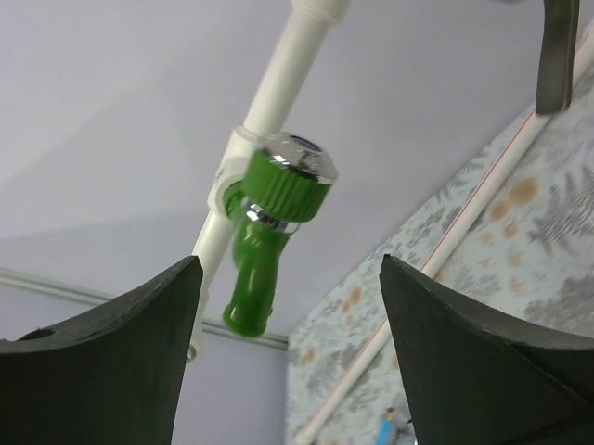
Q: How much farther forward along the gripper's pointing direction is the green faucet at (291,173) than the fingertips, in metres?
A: 0.022 m.
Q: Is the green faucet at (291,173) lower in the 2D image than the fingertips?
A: No.
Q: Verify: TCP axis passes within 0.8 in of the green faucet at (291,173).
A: No.
